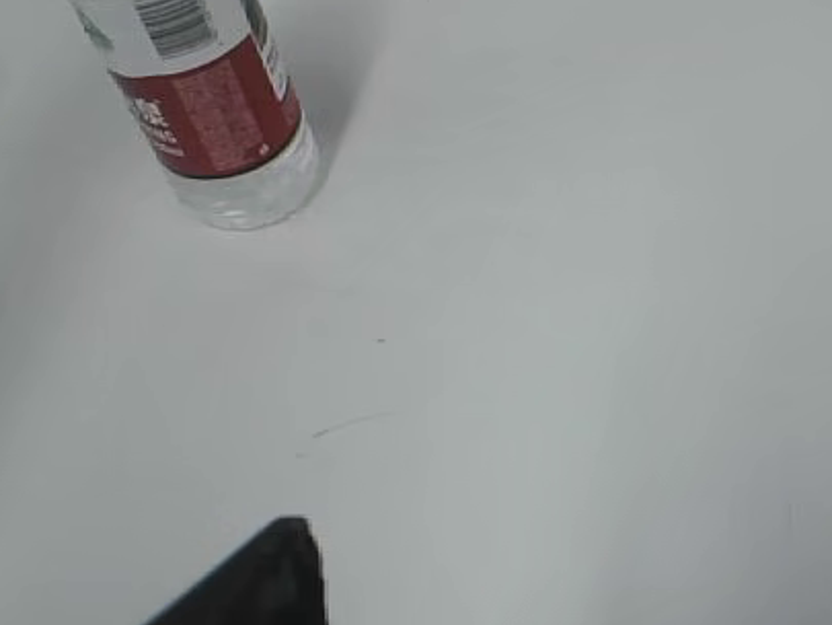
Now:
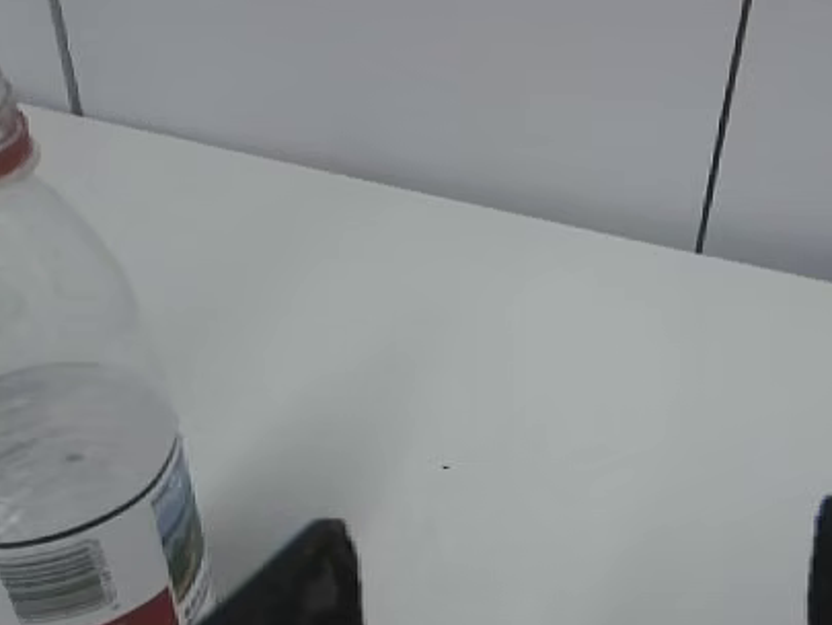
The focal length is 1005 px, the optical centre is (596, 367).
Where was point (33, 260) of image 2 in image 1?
out of view
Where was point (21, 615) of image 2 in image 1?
[160, 52]
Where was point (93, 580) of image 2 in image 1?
[200, 19]
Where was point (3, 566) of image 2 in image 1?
[139, 7]
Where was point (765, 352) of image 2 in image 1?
out of view
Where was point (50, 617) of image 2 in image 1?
[180, 52]
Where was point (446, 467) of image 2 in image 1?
out of view
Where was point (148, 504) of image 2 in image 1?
out of view
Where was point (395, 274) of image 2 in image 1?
out of view
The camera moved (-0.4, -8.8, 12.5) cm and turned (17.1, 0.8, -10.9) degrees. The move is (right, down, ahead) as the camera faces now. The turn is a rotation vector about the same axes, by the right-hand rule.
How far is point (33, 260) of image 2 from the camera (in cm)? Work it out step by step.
In image 1: out of view, so can't triangulate
Estimated depth ≈ 21.3 cm
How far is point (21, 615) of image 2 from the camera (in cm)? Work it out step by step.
In image 1: (160, 52)
Lens distortion: small
Corrected for the turn = (160, 52) rotated by (-17.1, -0.8, 10.9) degrees = (205, 286)
Shift in y = 286 − 615 = -329 px
Pixels from centre = 286 − 367 = -81 px
Depth = (focal length × move down − pixels from centre × move ahead) / shift = (1005 × (-8.8) − (-81) × 12.5) / (-329) = (-8844 − (-1012.5)) / (-329) = -7831.5 / (-329) = 23.8 cm
